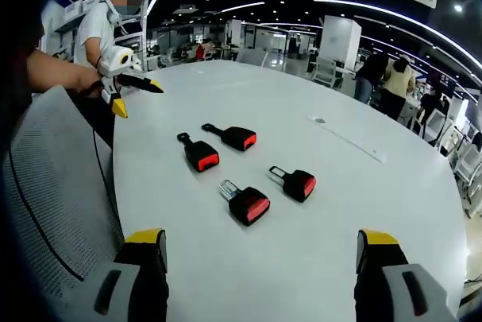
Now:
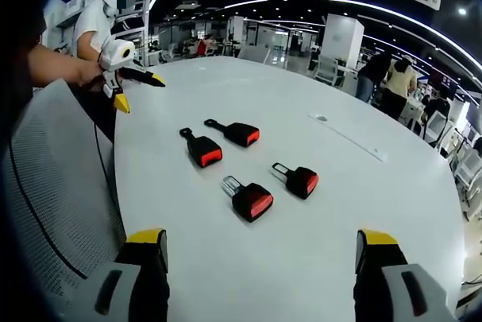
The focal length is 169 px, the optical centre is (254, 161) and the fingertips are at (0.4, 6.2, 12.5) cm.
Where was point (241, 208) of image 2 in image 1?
[238, 212]
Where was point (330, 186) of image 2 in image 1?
[329, 188]
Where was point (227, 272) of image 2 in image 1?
[224, 275]
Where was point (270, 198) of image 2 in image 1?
[267, 202]
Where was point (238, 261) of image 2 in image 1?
[235, 264]
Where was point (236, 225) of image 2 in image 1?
[233, 229]
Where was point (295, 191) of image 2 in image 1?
[293, 194]
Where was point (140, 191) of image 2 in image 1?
[139, 195]
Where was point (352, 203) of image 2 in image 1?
[350, 205]
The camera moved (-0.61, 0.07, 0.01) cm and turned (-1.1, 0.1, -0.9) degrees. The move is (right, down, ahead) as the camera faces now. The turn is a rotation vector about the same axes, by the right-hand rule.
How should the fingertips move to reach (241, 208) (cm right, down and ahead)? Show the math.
Same point in image 1: (238, 212)
Lens distortion: small
With the camera's turn undone = (238, 212) rotated by (1.1, -0.1, 0.9) degrees = (237, 208)
Shift in x = 237 − 241 = -4 px, too small to triangulate
Estimated depth ≈ 24.0 cm
Right of the camera = (x − centre x) × depth ÷ focal length = (241 − 254) × 24.0 ÷ 169 = -1.8 cm
Down from the camera = (y − centre y) × depth ÷ focal length = (208 − 161) × 24.0 ÷ 169 = 6.7 cm
Offset = (right, down, depth) − fingertips = (-1.8, 6.7, 24.0) − (0.4, 6.2, 12.5) = (-2.2, 0.5, 11.5) cm
Would the fingertips close on that exact spot? no
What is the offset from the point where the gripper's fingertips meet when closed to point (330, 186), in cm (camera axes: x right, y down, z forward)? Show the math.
Same point in image 1: (329, 188)
Lens distortion: small
With the camera's turn undone = (329, 188) rotated by (1.1, -0.1, 0.9) degrees = (328, 186)
Shift in x = 328 − 330 = -2 px, too small to triangulate
Estimated depth ≈ 31.7 cm
Right of the camera ≈ 15.5 cm
Down from the camera ≈ 5.0 cm
Offset = (right, down, depth) − fingertips = (15.5, 5.0, 31.7) − (0.4, 6.2, 12.5) = (15.1, -1.2, 19.2) cm
Would the fingertips close on that exact spot? no
